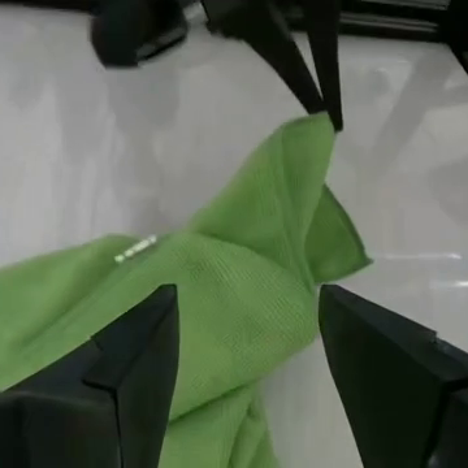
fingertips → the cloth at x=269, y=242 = 10 cm
